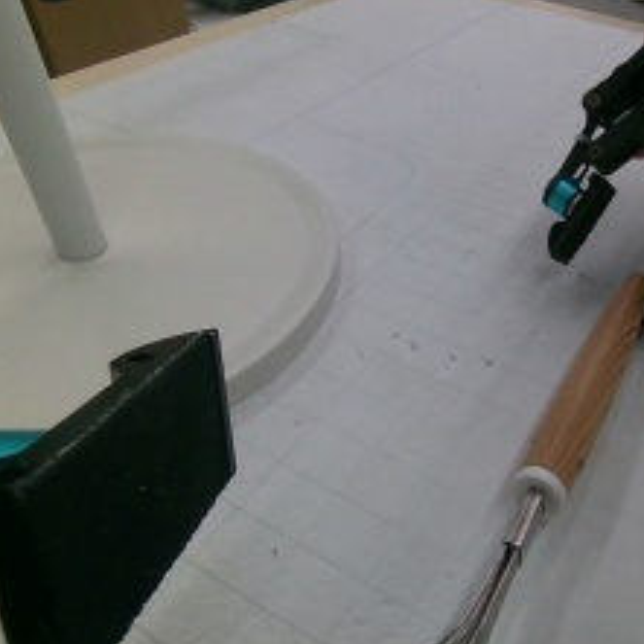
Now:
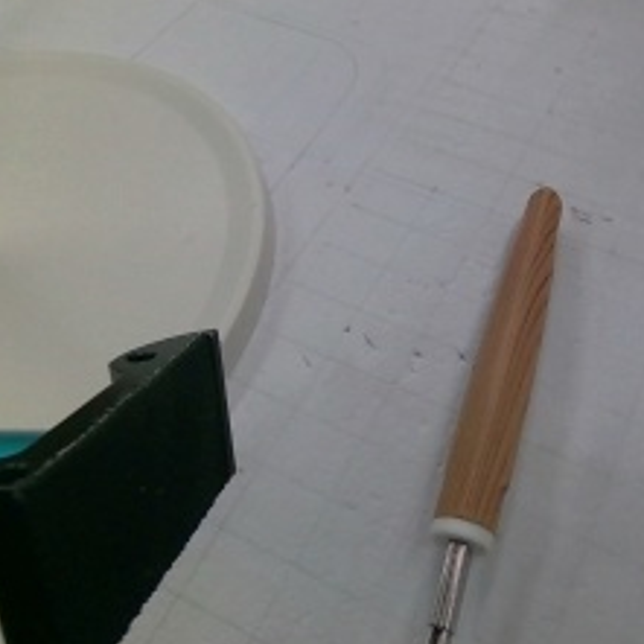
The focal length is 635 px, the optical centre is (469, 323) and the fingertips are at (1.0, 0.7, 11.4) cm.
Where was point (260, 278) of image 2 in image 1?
[327, 295]
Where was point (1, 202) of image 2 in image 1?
[128, 220]
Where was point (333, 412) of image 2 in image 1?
[380, 390]
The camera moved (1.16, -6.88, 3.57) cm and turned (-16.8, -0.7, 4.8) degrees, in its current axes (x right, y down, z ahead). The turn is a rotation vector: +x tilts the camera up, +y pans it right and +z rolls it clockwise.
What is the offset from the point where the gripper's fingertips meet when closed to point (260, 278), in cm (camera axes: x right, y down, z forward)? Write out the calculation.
In image 1: (327, 295)
Lens distortion: small
Corrected for the turn = (327, 295) rotated by (16.8, 0.7, -4.8) degrees = (317, 114)
Parallax in y = 114 - 278 = -164 px
Pixels from centre = 114 - 323 = -209 px
Depth = (focal length · move down - pixels from centre · move ahead) / parallax = (635 · (-6.88) - (-209) · 3.57) / (-164) = (-4368.8 - (-746.13)) / (-164) = -3622.67 / (-164) = 22.1 cm
Right of the camera = (x - centre x) · depth / focal length = (260 - 469) · 22.1 / 635 = -7.3 cm
Down from the camera = (y - centre y) · depth / focal length = (278 - 323) · 22.1 / 635 = -1.6 cm
Offset = (right, down, depth) - fingertips = (-7.3, -1.6, 22.1) - (1.0, 0.7, 11.4) = (-8.3, -2.3, 10.7) cm
Would closing now pinch that exact spot? no
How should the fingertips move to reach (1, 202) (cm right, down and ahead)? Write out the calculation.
In image 1: (128, 220)
Lens distortion: small
Corrected for the turn = (128, 220) rotated by (16.8, 0.7, -4.8) degrees = (92, 48)
Parallax in y = 48 - 202 = -154 px
Pixels from centre = 48 - 323 = -275 px
Depth = (focal length · move down - pixels from centre · move ahead) / parallax = (635 · (-6.88) - (-275) · 3.57) / (-154) = (-4368.8 - (-981.75)) / (-154) = -3387.05 / (-154) = 22.0 cm
Right of the camera ≈ -16.4 cm
Down from the camera ≈ -4.3 cm
Offset = (right, down, depth) - fingertips = (-16.4, -4.3, 22.0) - (1.0, 0.7, 11.4) = (-17.4, -5.0, 10.6) cm
Would closing now pinch that exact spot? no
